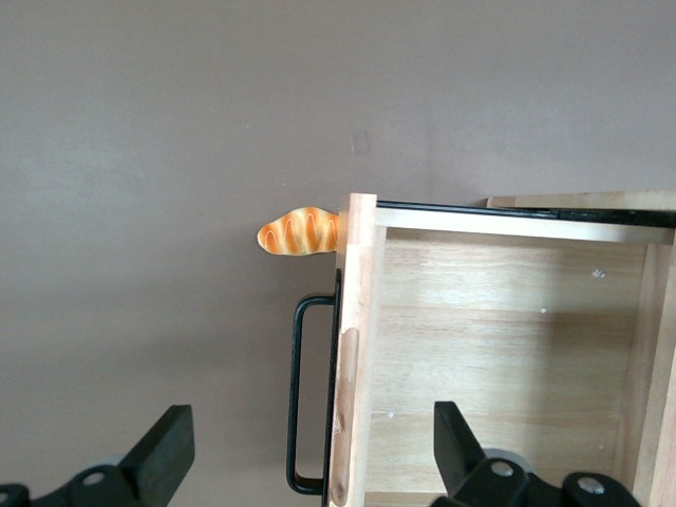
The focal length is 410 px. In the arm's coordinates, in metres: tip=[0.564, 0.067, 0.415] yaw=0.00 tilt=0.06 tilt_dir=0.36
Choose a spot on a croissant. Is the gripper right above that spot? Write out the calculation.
Croissant: at (306, 231)
Going straight down, the gripper lands at: (312, 300)
Offset right in the picture: about -0.007 m
Offset up in the picture: about 0.035 m
Picture right, in the arm's axes = (cos(yaw), sin(yaw)) = (cos(0.00), sin(0.00)) = (1.000, 0.000)
Picture up, in the arm's axes = (-sin(yaw), cos(yaw)) = (0.000, 1.000)
Move = offset right * picture right + offset up * picture up = -0.007 * (1.000, 0.000) + 0.035 * (0.000, 1.000) = (-0.007, 0.035) m
Goal = tip + move = (0.564, 0.067) + (-0.007, 0.035) = (0.557, 0.102) m
Length of the move = sqrt((-0.007)^2 + 0.035^2) = 0.036 m
Lined up (within 0.02 m)? 0.036 >= 0.02, so no
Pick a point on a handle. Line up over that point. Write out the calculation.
Handle: at (301, 485)
Going straight down, the gripper lands at: (312, 300)
Offset right in the picture: about -0.012 m
Offset up in the picture: about -0.158 m
Picture right, in the arm's axes = (cos(yaw), sin(yaw)) = (cos(0.00), sin(0.00)) = (1.000, 0.000)
Picture up, in the arm's axes = (-sin(yaw), cos(yaw)) = (0.000, 1.000)
Move = offset right * picture right + offset up * picture up = -0.012 * (1.000, 0.000) + (-0.158) * (0.000, 1.000) = (-0.012, -0.158) m
Goal = tip + move = (0.564, 0.067) + (-0.012, -0.158) = (0.552, -0.091) m
Length of the move = sqrt((-0.012)^2 + (-0.158)^2) = 0.158 m
Lined up before the move (within 0.02 m)? 0.158 >= 0.02, so no
